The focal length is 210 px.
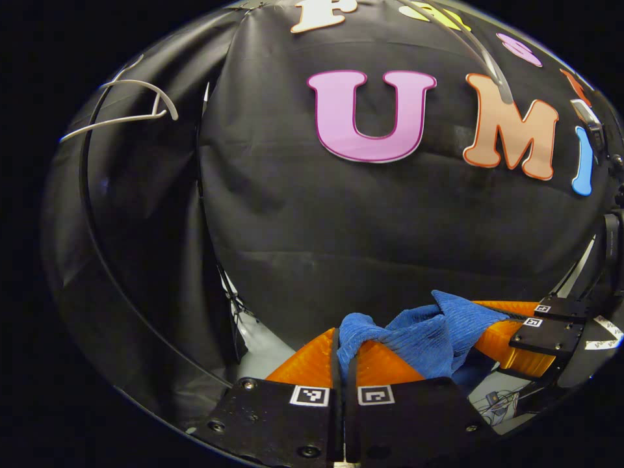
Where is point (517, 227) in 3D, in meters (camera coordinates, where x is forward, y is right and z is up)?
(0.335, 0.515, 0.022)

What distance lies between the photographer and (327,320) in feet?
1.928

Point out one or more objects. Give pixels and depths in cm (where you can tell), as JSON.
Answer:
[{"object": "blue ribbed garment", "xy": [429, 338], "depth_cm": 10.2}, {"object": "thin black curved pole", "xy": [97, 249]}, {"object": "bare white hanger", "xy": [155, 115]}]

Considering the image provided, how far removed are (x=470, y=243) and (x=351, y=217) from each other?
1.009 ft

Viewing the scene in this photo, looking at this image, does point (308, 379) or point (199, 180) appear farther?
point (199, 180)

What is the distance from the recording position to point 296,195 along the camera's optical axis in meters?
0.488

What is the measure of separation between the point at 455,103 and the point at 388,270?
1.568ft

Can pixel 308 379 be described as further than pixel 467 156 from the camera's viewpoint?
No

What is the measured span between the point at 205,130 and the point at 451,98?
24.50 inches

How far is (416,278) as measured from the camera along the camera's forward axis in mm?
470

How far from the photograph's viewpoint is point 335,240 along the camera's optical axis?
49.0 centimetres

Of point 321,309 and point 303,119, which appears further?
point 321,309

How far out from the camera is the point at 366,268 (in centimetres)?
49.4

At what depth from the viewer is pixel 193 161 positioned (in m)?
0.484

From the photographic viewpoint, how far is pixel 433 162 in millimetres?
365

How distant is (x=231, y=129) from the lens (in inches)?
18.17

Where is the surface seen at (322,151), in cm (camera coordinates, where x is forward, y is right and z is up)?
(43.9, 1.7, 21.2)
